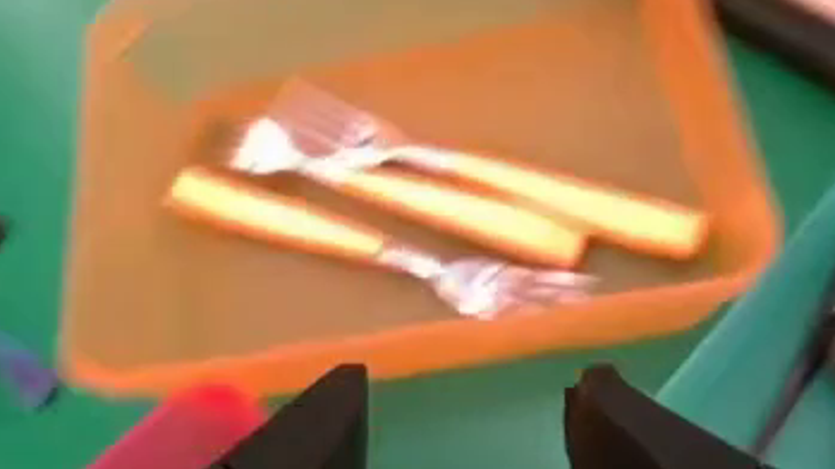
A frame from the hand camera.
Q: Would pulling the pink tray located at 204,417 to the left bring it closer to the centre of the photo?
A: no
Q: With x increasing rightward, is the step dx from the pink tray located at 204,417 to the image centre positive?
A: yes
